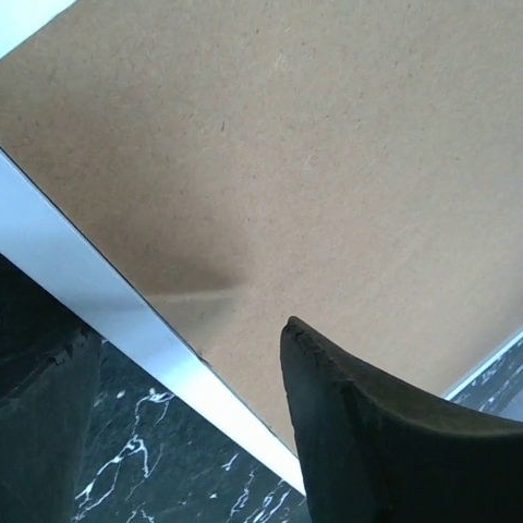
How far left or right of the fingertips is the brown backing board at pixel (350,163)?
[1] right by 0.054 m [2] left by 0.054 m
1
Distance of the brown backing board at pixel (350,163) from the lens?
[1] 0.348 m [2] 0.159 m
2
